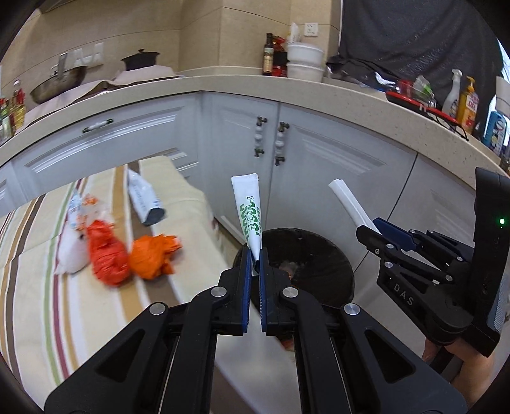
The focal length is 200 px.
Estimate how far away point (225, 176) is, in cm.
76.8
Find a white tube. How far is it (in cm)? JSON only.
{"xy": [245, 186], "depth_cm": 16.7}
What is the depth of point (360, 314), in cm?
6.1
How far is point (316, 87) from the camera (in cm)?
32.0
